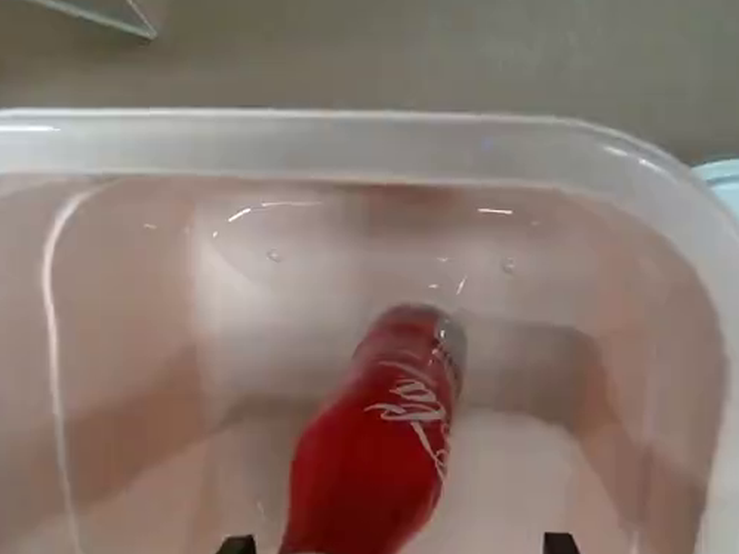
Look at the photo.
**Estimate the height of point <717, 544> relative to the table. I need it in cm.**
13.3

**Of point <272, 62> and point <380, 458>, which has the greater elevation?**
point <380, 458>

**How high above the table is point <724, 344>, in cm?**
13.7

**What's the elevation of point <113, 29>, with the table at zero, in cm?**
0.0

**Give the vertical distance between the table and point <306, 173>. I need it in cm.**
14.0

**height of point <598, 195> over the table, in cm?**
14.0

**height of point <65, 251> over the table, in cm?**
8.7

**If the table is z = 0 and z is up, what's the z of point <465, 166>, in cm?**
14.1

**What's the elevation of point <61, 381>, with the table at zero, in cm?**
9.0

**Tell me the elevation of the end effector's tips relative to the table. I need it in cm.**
13.5

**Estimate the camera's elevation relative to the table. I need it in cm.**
26.6

